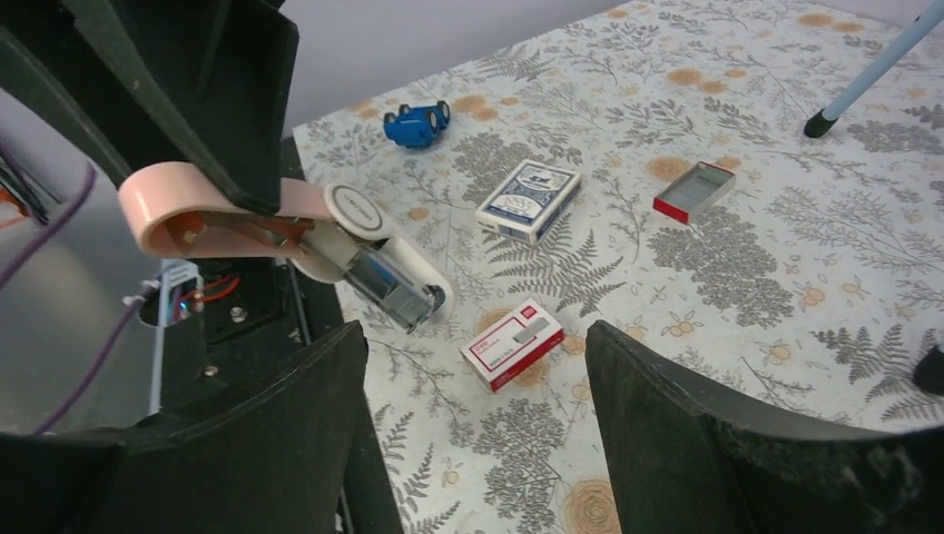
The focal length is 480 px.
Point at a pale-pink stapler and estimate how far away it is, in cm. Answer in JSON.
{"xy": [328, 230], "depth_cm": 16.6}
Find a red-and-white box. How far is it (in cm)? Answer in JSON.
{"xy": [522, 336], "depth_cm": 34.8}
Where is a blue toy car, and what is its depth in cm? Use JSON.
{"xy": [414, 127], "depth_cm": 53.4}
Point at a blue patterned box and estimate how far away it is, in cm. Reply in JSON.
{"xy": [519, 211], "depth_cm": 43.5}
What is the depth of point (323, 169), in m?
0.583
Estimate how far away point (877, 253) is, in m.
0.357
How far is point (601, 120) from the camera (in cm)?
54.2
